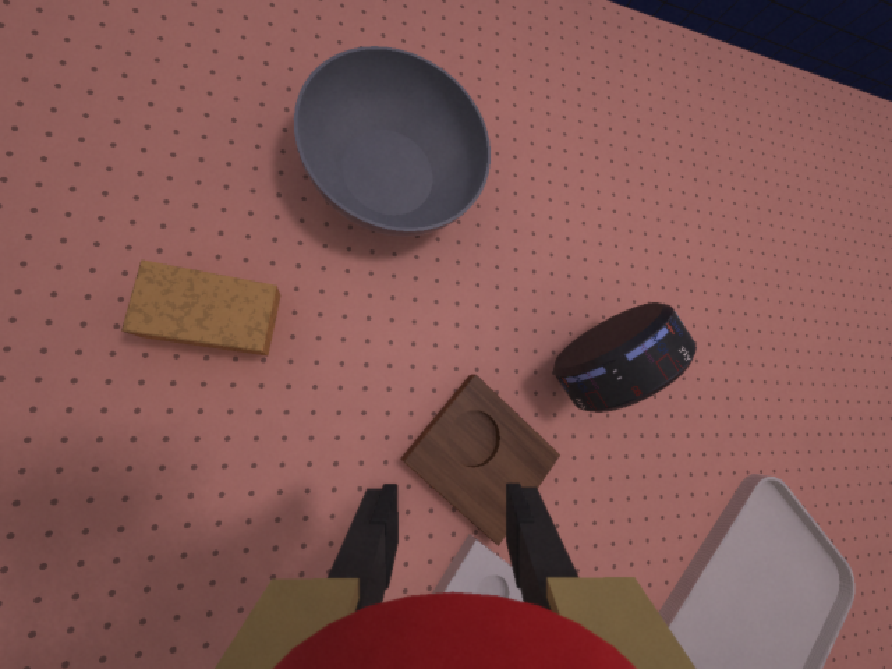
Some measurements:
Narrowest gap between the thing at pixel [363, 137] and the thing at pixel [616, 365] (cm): 11.6 centimeters
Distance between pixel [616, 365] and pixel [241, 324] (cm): 21.1 centimeters
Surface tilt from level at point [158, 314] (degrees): 0 degrees
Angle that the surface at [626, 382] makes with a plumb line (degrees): 47 degrees
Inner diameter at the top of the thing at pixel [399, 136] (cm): 11.5 centimeters
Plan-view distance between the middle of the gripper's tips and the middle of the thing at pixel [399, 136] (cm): 20.0 centimeters
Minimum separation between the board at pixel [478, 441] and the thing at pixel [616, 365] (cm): 3.1 centimeters
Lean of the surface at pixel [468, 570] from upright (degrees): 89 degrees
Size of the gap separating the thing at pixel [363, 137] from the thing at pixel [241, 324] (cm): 5.5 centimeters
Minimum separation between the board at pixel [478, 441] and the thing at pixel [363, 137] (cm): 9.7 centimeters
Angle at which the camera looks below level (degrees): 71 degrees
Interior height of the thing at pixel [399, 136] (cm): 4.0 centimeters
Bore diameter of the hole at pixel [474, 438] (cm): 3.7 centimeters
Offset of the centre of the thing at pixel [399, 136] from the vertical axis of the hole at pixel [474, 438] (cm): 19.1 centimeters
